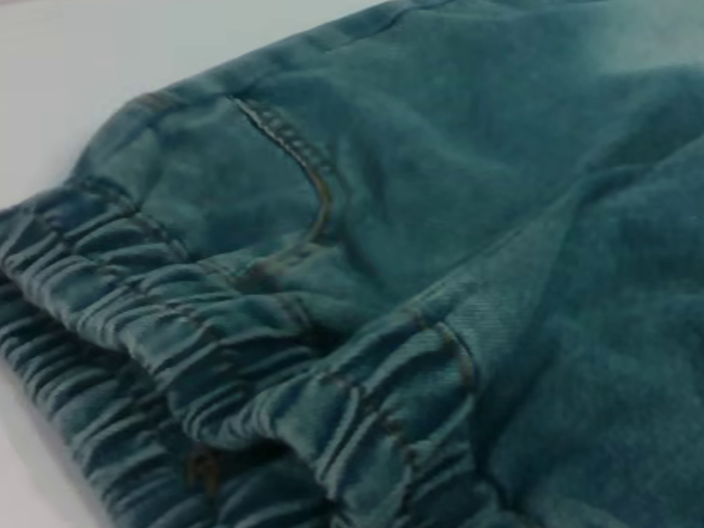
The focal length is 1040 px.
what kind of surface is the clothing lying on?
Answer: it's lying on a plain, pale surface.
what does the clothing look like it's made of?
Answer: denim or a similar fabric
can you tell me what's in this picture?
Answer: it's a close-up of a blue-green denim garment with a gathered elastic waistband and a curved pocket seam, laid on a pale surface.
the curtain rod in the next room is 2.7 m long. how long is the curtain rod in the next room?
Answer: the curtain rod in the next room is 2.7 m long.
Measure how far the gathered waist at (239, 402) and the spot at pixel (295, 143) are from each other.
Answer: 12.3 cm
